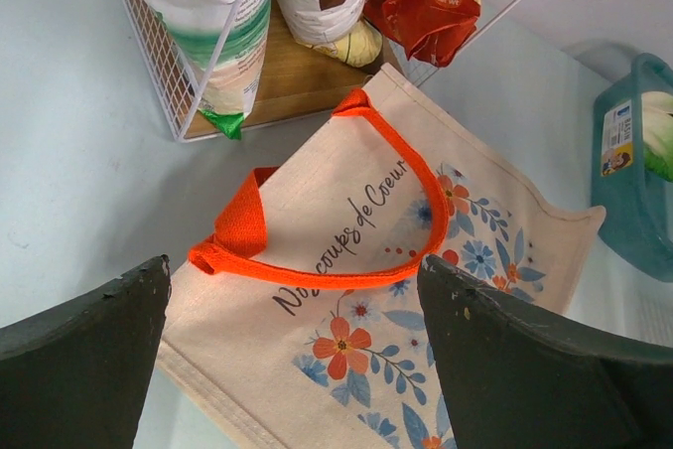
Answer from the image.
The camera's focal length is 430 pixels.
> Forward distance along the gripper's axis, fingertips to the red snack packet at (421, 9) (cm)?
around 29.6cm
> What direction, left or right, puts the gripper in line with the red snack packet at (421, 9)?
right
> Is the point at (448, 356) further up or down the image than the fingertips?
down
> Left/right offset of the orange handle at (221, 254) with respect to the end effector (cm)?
left 4.9cm
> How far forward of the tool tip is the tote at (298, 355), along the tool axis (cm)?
around 3.1cm
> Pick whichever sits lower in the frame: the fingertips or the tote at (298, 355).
the tote at (298, 355)
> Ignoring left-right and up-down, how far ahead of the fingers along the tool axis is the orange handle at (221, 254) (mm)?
around 83mm
